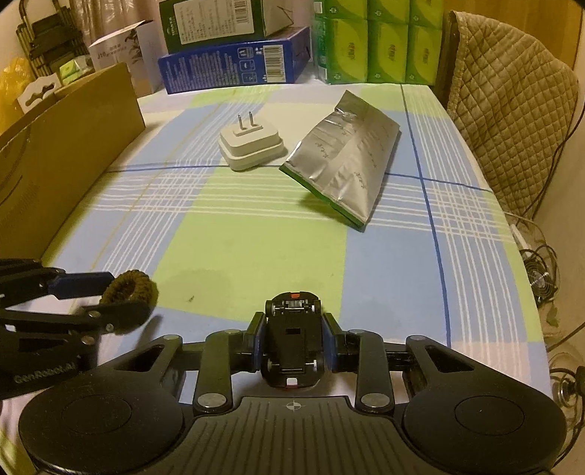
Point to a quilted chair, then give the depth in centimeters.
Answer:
(514, 118), 47.1 centimeters

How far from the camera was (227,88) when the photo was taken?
0.447 meters

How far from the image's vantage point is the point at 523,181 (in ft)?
1.842

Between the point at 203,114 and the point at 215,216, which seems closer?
the point at 215,216

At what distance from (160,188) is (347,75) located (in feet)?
1.231

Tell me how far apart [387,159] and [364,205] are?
2.93 inches

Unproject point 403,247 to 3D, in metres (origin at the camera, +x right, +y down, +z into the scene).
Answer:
(0.085, 0.007, 0.204)

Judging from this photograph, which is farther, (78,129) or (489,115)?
(489,115)

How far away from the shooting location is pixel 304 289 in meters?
0.186

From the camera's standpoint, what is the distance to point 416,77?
44.9cm

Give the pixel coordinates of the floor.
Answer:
(571,278)

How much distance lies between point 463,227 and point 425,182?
2.58 inches

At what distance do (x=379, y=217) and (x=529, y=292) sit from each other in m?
0.149

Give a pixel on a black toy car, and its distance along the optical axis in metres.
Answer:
[293,348], 0.121 metres

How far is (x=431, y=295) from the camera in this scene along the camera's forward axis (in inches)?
6.85

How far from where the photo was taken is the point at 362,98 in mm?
400

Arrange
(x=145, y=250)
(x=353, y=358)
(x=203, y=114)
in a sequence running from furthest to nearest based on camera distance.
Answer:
1. (x=203, y=114)
2. (x=145, y=250)
3. (x=353, y=358)

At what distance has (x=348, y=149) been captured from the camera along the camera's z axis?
0.227 metres

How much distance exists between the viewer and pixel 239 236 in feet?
0.729

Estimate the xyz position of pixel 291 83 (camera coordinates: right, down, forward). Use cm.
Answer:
(-0.3, -28.2, 45.4)
